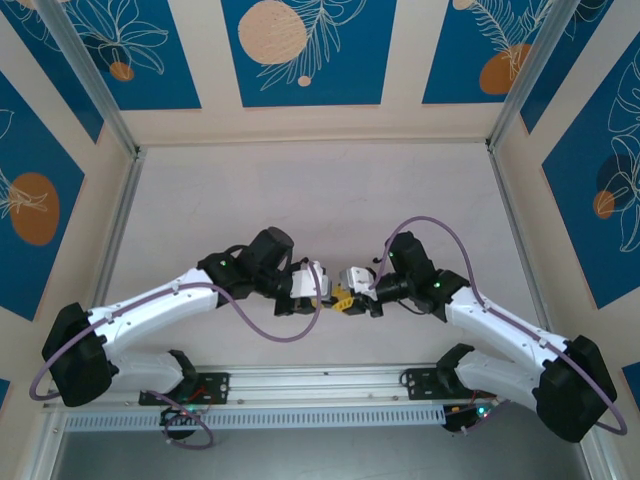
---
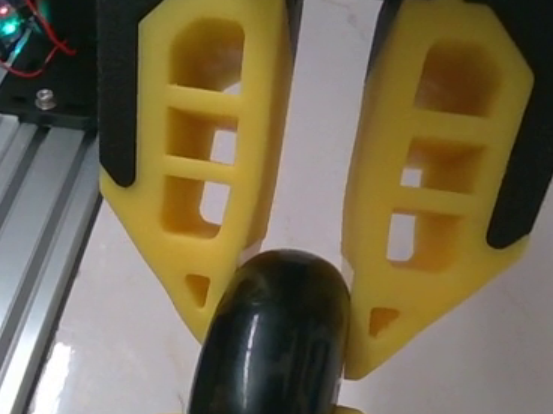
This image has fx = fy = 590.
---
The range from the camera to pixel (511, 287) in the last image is 31.9 cm.
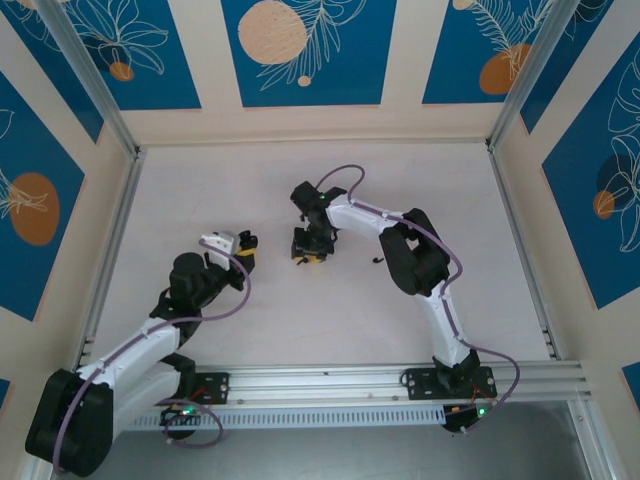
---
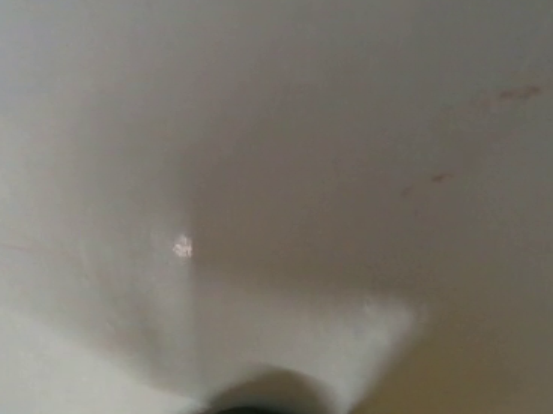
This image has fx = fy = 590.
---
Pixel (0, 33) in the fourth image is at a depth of 7.7 cm.
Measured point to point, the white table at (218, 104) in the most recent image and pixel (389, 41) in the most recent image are 2.1 cm apart.
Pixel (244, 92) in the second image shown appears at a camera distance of 8.5 cm.
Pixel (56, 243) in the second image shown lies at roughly 30.4 cm from the camera.
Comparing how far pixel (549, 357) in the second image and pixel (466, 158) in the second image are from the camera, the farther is pixel (549, 357) in the second image.
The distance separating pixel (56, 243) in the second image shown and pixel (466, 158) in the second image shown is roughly 26.0 cm.
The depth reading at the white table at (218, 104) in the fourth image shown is 7.2 cm.
